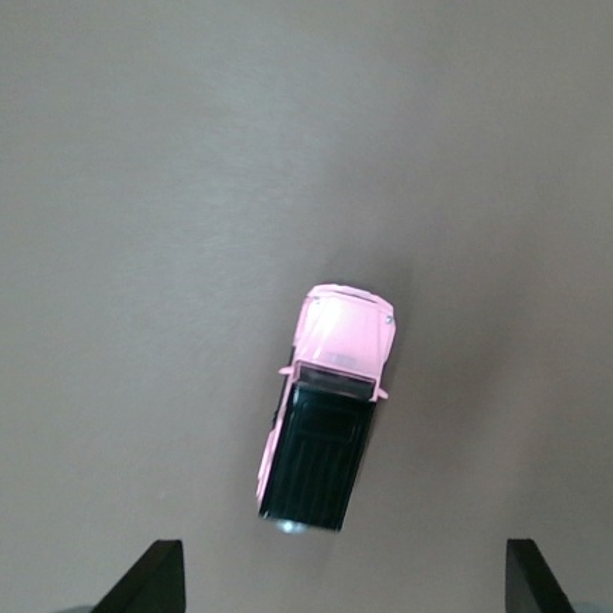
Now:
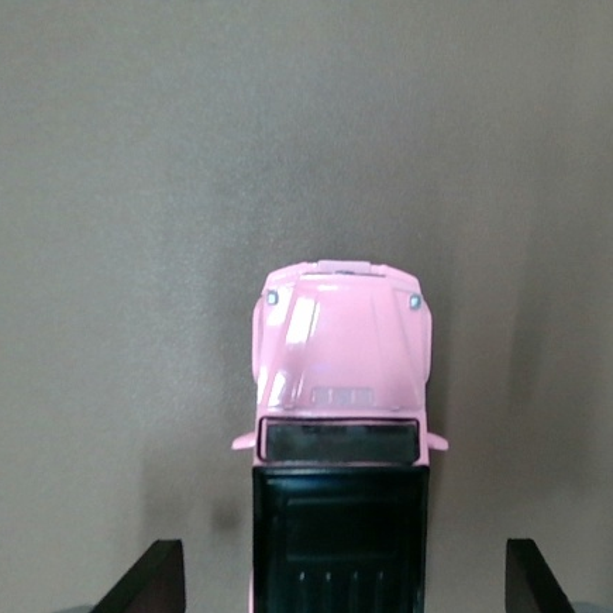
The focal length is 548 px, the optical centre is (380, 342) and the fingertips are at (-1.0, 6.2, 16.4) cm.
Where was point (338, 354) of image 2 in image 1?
[342, 338]
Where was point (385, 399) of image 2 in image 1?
[361, 366]
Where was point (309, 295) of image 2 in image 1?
[333, 304]
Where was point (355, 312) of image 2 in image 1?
[356, 318]
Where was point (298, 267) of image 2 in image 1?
[330, 286]
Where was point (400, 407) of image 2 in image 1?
[368, 372]
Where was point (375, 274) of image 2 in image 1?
[371, 300]
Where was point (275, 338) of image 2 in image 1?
[312, 322]
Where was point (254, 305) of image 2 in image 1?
[301, 298]
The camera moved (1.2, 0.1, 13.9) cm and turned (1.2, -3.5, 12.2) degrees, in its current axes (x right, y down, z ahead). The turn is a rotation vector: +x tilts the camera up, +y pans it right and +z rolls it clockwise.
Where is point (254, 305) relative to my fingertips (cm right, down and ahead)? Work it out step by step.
Same point in image 1: (301, 298)
Lens distortion: small
With the camera's turn undone = (301, 298) rotated by (-1.2, 3.5, -12.2) degrees = (329, 324)
Disparity in x = 329 − 254 = 75 px
Pixels from centre = 329 − 380 = -51 px
Depth = (focal length × move right − pixels from centre × move ahead) / disparity = (548 × 1.2 − (-51) × 13.9) / 75 = (657.6 − (-708.9)) / 75 = 1366.5 / 75 = 18.2 cm
Right of the camera = (x − centre x) × depth / focal length = (254 − 380) × 18.2 / 548 = -4.2 cm
Down from the camera = (y − centre y) × depth / focal length = (305 − 342) × 18.2 / 548 = -1.2 cm
From the fingertips = (right, down, depth) − fingertips = (-4.2, -1.2, 18.2) − (-1.0, 6.2, 16.4) = (-3.2, -7.4, 1.8) cm
Would closing now pinch that exact spot? no
